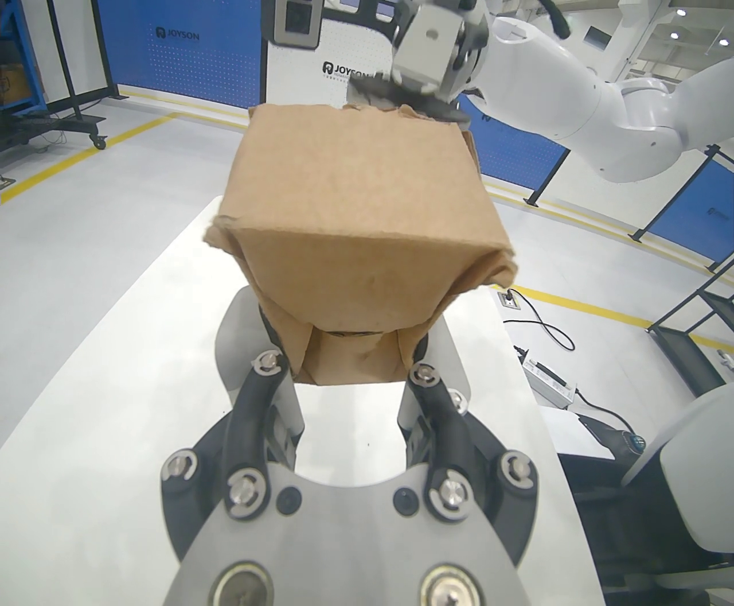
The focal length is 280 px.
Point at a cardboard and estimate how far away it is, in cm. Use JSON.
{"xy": [358, 221], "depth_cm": 6.3}
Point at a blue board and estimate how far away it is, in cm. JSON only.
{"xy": [199, 49], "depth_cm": 220.6}
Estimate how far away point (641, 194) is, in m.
2.85
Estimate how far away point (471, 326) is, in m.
0.47
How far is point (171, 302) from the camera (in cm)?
35.4
